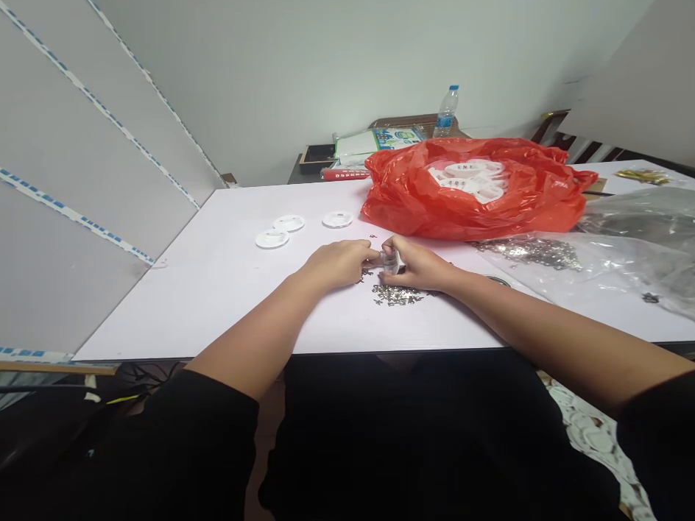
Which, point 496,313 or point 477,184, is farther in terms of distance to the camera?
point 477,184

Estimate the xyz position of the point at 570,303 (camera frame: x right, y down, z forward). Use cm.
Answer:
(30.7, 8.0, 32.8)

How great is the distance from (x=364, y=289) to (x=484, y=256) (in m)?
0.227

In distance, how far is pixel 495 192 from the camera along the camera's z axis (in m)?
0.401

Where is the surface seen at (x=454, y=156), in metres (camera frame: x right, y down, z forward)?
(0.234, -0.305, 0.515)

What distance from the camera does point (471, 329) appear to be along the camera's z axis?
30.7 cm

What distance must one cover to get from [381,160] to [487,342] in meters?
0.481

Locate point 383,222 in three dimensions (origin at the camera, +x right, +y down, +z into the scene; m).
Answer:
(0.072, -0.103, 0.474)

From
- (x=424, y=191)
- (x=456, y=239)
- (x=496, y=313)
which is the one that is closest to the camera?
(x=496, y=313)

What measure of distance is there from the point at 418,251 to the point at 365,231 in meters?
0.174

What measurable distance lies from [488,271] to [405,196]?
0.213 meters

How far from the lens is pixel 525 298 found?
0.267 metres

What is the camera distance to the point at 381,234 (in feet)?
1.522

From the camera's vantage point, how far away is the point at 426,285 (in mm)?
326

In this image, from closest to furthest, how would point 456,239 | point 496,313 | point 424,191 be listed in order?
point 496,313, point 424,191, point 456,239

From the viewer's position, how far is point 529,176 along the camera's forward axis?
1.295ft

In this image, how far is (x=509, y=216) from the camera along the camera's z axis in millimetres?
326

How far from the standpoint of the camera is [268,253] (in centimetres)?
44.3

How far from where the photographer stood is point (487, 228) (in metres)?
0.372

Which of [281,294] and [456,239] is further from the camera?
[456,239]

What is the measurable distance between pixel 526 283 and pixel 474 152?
396 millimetres

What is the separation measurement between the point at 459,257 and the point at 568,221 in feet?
0.617

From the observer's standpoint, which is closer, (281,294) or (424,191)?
(281,294)
